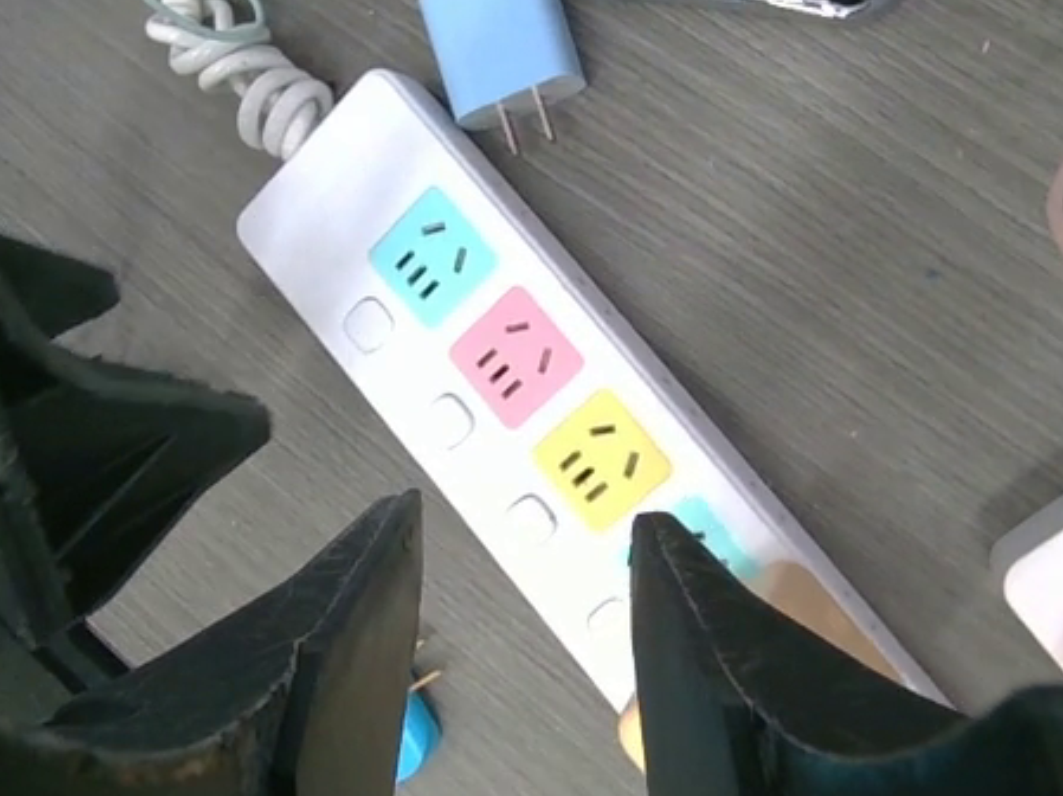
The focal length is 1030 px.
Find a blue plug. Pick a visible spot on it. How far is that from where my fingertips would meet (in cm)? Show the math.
Where the fingertips would meet: at (521, 527), depth ~ 14.9 cm
Blue plug: at (498, 34), depth ~ 31.6 cm
Ahead = object depth - fingertip depth = 31.6 - 14.9 = 16.7 cm
Right of the fingertips ~ -1.1 cm
Down from the fingertips ~ -13.3 cm
Total distance = sqrt(ahead**2 + right**2 + down**2) = sqrt(16.7**2 + (-1.1)**2 + (-13.3)**2) = 21.4 cm
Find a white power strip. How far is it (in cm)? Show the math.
Pixel: (533, 406)
Edges: (477, 534), (669, 372)
Span in pixels = sqrt((669 - 477)**2 + (534 - 372)**2) = 251 px
True span ~ 8.0 cm
Depth = focal length * true span / span in pixels = 1030 * 8.0 / 251 = 32.8 cm
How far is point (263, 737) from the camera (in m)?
0.069
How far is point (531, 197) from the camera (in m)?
0.345
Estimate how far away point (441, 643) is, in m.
0.372
